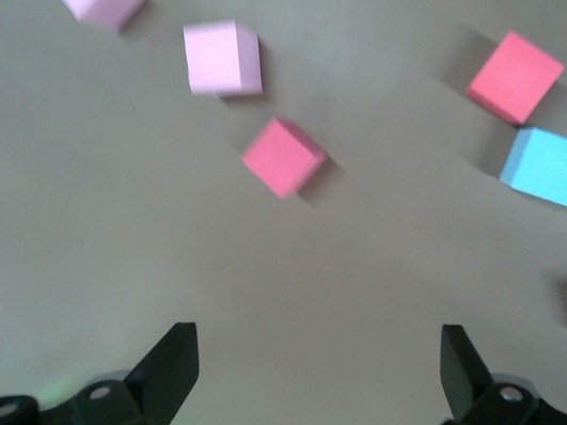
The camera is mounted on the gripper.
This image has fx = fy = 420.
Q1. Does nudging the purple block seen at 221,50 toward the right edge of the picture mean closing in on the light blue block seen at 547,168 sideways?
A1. yes

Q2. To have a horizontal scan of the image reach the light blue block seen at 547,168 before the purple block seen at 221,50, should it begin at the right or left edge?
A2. right

